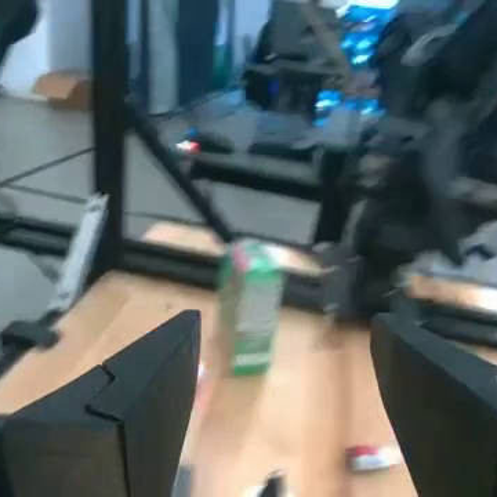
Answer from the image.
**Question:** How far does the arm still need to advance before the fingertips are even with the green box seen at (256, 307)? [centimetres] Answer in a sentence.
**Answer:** The green box seen at (256, 307) is 29.0cm ahead.

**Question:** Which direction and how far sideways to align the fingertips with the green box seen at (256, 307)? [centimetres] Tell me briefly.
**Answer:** 0.9cm left or so.

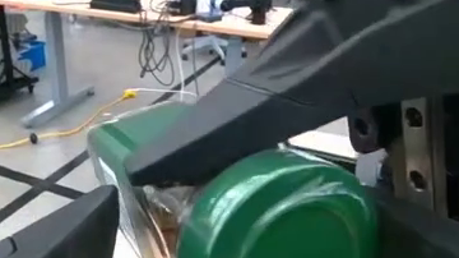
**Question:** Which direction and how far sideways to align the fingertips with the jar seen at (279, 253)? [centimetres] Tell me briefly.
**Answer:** 0.5cm right or so.

